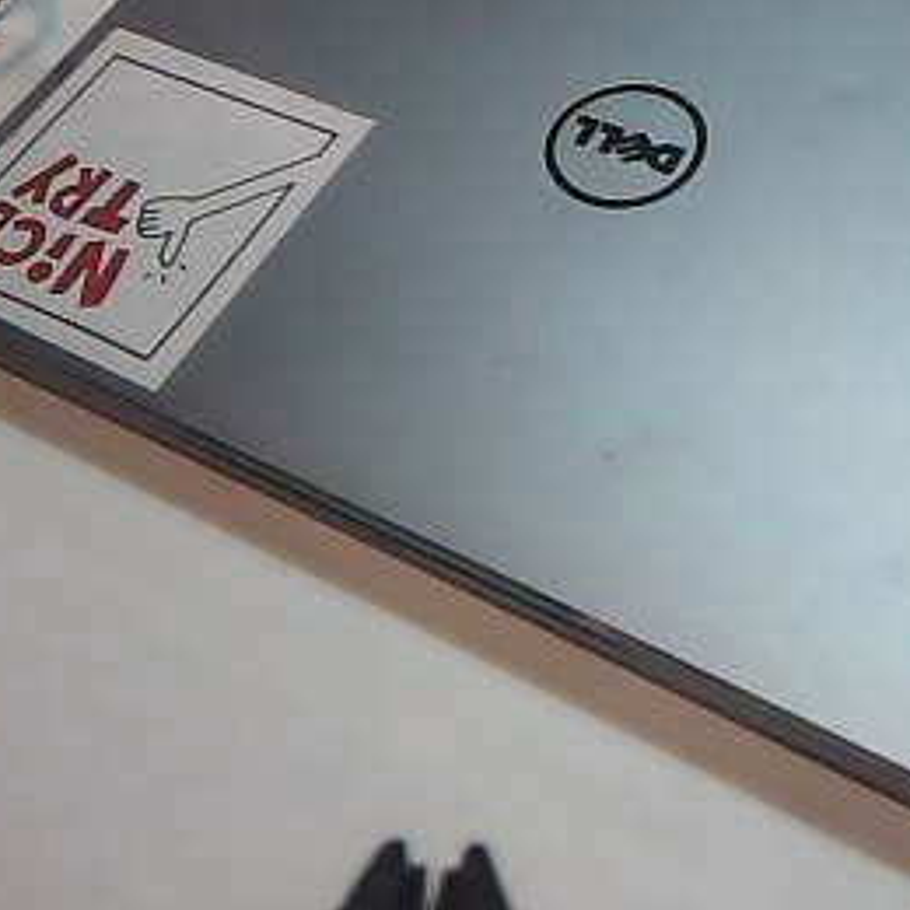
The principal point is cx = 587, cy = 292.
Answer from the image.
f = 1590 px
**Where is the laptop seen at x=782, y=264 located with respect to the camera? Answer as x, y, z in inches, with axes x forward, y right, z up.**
[14.3, 1.8, 0.3]

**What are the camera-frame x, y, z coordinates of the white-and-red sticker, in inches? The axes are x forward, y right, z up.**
[16.0, -4.5, 0.9]

